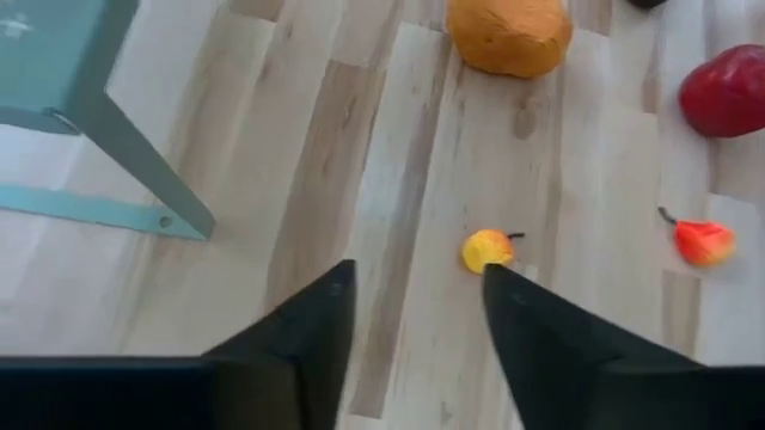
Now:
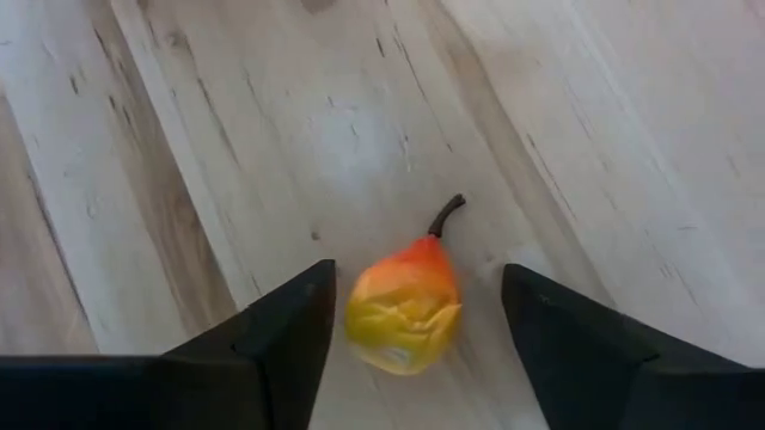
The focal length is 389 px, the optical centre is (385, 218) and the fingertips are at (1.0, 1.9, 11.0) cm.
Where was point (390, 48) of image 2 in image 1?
[534, 170]
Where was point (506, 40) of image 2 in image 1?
[574, 194]
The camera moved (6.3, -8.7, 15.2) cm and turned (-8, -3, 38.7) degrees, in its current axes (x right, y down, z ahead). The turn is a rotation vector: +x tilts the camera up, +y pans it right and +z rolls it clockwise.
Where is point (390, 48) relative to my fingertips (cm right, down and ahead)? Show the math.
Match in image 1: (534, 170)
Lens distortion: small
Corrected for the turn = (534, 170) rotated by (8, 3, -38.7) degrees = (478, 20)
Disparity in x = 478 − 390 = 88 px
Pixels from centre = 478 − 385 = 93 px
Depth = (focal length × move right − pixels from centre × move ahead) ÷ disparity = (389 × 6.3 − 93 × 15.2) ÷ 88 = (2450.7 − 1413.6) ÷ 88 = 1037.1 ÷ 88 = 11.8 cm
Right of the camera = (x − centre x) × depth ÷ focal length = (390 − 385) × 11.8 ÷ 389 = 0.2 cm
Down from the camera = (y − centre y) × depth ÷ focal length = (48 − 218) × 11.8 ÷ 389 = -5.2 cm
Offset = (right, down, depth) − fingertips = (0.2, -5.2, 11.8) − (1.0, 1.9, 11.0) = (-0.8, -7.1, 0.8) cm
If I closed now, would that point be between the fingertips? no
